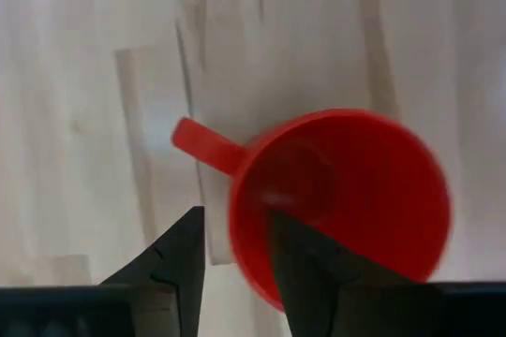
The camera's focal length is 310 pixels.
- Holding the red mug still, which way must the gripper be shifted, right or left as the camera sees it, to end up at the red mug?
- Right.
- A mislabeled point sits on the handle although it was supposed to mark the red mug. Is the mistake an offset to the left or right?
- Left.
